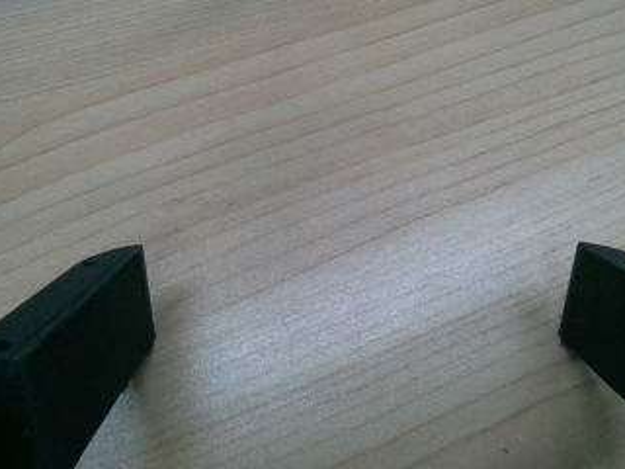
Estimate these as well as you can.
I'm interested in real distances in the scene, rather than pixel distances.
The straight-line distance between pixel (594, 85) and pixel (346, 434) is 13.8 cm.
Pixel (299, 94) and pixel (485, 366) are 9.8 cm apart.
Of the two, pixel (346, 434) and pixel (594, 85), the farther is pixel (594, 85).
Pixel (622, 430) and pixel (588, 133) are 8.7 cm apart.
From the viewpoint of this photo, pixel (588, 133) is 13.3 cm away.
